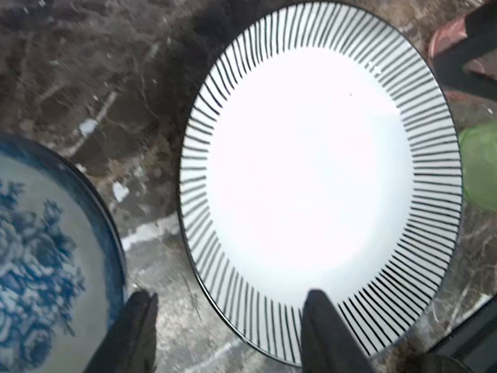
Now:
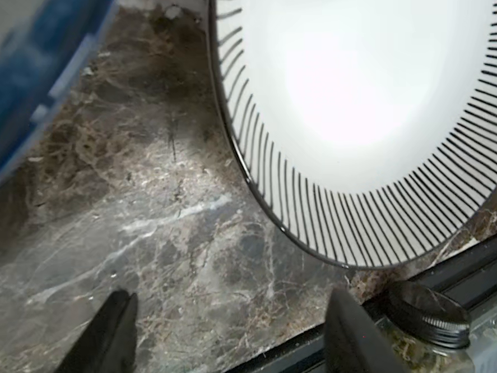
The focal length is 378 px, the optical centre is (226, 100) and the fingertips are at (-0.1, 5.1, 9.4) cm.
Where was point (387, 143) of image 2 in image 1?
[355, 257]
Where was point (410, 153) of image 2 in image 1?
[376, 256]
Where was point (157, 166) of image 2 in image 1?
[190, 328]
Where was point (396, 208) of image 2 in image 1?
[373, 303]
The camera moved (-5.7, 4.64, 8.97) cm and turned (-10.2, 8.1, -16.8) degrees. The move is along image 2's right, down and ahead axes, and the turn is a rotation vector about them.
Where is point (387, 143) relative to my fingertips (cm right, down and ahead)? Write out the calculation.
Match in image 1: (355, 257)
Lens distortion: small
With the camera's turn undone = (355, 257) rotated by (10.2, -8.1, 16.8) degrees = (256, 200)
Parallax in x = 256 - 387 = -131 px
Pixels from centre = 256 - 226 = 30 px
Depth = (focal length × move right - pixels from centre × move ahead) / parallax = (378 × (-5.7) - 30 × 8.97) / (-131) = (-2154.6 - 269.1) / (-131) = -2423.7 / (-131) = 18.5 cm
Right of the camera = (x - centre x) × depth / focal length = (387 - 226) × 18.5 / 378 = 7.9 cm
Down from the camera = (y - centre y) × depth / focal length = (143 - 100) × 18.5 / 378 = 2.1 cm
From the fingertips = (right, down, depth) - fingertips = (7.9, 2.1, 18.5) - (-0.1, 5.1, 9.4) = (8.0, -3.0, 9.1) cm
If I closed now, would that point be between the fingertips? no
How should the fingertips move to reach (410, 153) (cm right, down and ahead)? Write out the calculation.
Match in image 1: (376, 256)
Lens distortion: small
With the camera's turn undone = (376, 256) rotated by (10.2, -8.1, 16.8) degrees = (274, 204)
Parallax in x = 274 - 410 = -136 px
Pixels from centre = 274 - 226 = 48 px
Depth = (focal length × move right - pixels from centre × move ahead) / parallax = (378 × (-5.7) - 48 × 8.97) / (-136) = (-2154.6 - 430.56) / (-136) = -2585.16 / (-136) = 19.0 cm
Right of the camera ≈ 9.3 cm
Down from the camera ≈ 2.5 cm
From the fingertips = (right, down, depth) - fingertips = (9.3, 2.5, 19.0) - (-0.1, 5.1, 9.4) = (9.4, -2.6, 9.6) cm
If I closed now, would that point be between the fingertips? no
